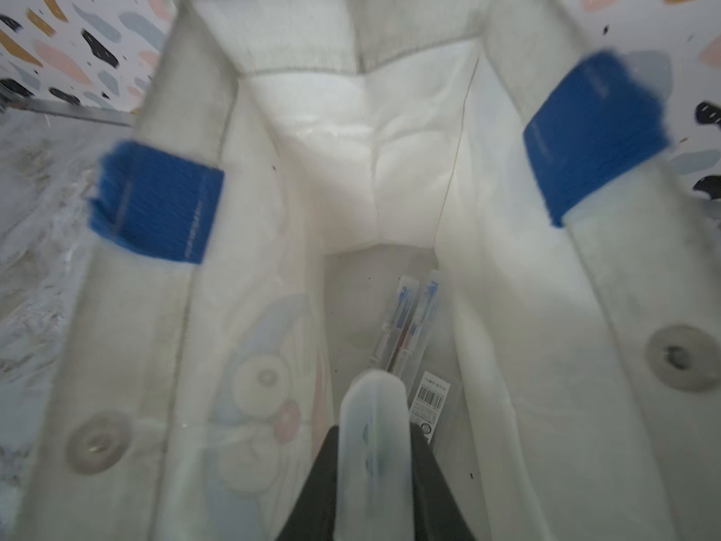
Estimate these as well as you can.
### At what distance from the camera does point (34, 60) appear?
17.6 in

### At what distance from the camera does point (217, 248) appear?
4.9 in

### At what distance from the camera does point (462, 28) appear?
5.2 in

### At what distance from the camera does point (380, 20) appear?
4.9 in

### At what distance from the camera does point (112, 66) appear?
16.4 in

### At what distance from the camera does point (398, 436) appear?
3.0 in

